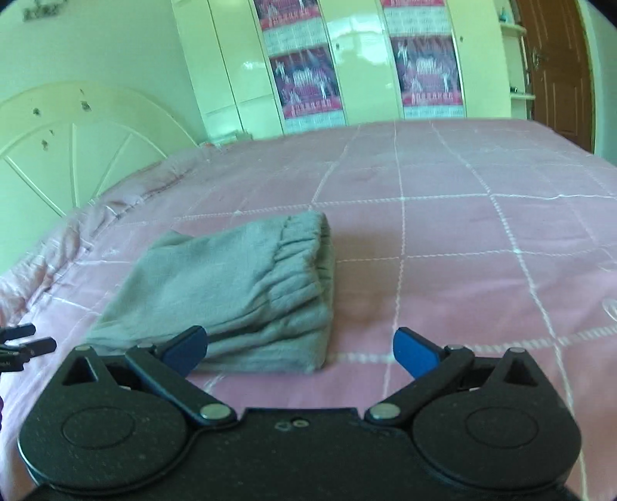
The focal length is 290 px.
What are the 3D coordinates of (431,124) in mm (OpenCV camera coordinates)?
(476, -509, 893)

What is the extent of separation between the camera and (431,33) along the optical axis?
3.685 ft

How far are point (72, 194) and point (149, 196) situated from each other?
1.526ft

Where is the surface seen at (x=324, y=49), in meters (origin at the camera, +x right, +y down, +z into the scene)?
(0.133, -1.254, 1.348)

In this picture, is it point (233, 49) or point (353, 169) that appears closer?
point (353, 169)

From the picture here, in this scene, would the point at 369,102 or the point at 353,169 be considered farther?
the point at 369,102

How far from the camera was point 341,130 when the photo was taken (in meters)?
1.062

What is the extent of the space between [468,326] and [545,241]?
0.627 ft

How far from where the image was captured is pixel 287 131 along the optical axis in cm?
172.9

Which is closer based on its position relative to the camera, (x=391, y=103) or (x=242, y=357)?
(x=242, y=357)

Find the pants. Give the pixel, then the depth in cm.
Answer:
[239, 285], 27.6 cm

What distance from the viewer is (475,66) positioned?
1.159m

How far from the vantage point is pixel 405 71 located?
1320 millimetres

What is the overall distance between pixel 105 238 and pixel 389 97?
63.14 inches

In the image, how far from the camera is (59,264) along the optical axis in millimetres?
582

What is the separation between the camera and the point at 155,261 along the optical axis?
1.215 ft

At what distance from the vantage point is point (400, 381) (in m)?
0.191

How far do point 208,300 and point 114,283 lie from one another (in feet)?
0.940
